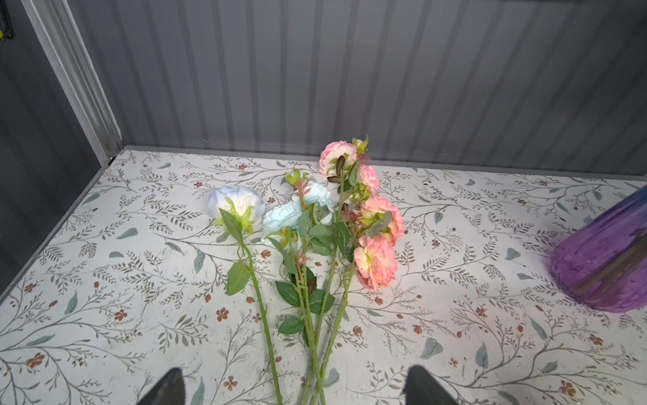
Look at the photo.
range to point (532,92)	23.1in
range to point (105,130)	22.5in
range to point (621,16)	20.3in
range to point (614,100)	23.8in
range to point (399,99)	23.0in
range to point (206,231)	17.5in
